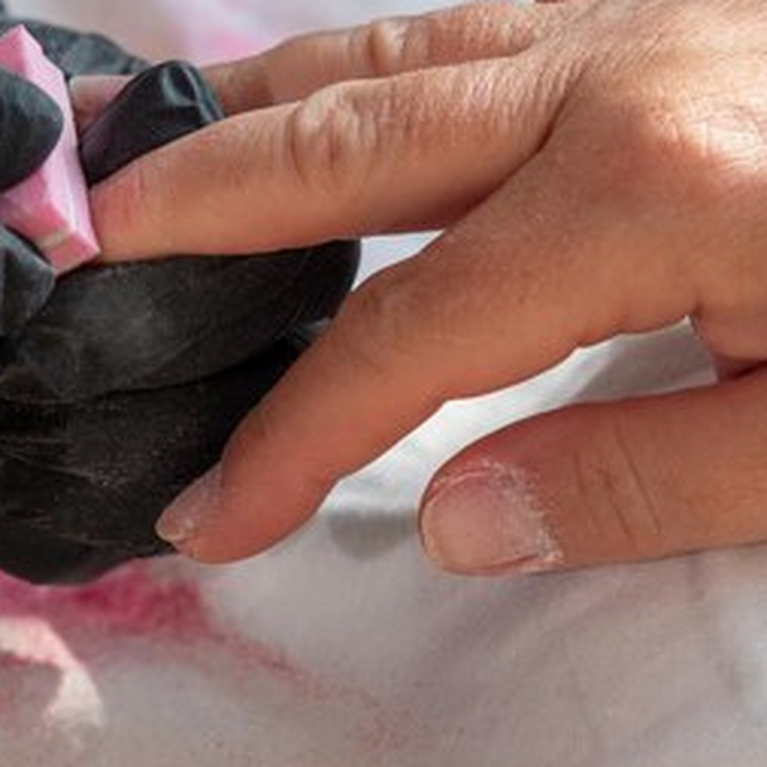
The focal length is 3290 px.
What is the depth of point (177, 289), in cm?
49.1
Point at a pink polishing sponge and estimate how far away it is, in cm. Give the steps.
Location: (56, 177)
Edges: (19, 28), (65, 271)
Apparent size = √((65 − 19)² + (271 − 28)²) = 247 px
Actual size ≈ 3.6 cm
Distance from the camera = focal length × actual size / apparent size = 3290 × 3.6 / 247 = 48.0 cm
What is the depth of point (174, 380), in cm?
50.2
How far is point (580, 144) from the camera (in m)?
0.49
